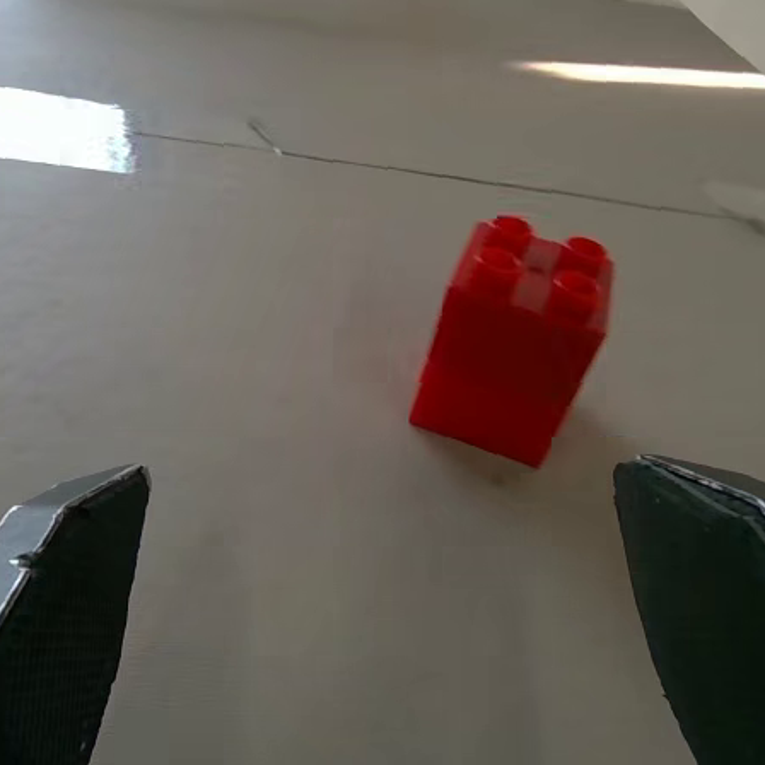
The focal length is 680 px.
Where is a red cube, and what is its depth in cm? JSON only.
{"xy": [516, 335], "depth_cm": 14.3}
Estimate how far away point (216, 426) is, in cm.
15.5
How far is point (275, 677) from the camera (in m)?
0.11
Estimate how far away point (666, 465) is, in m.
0.09
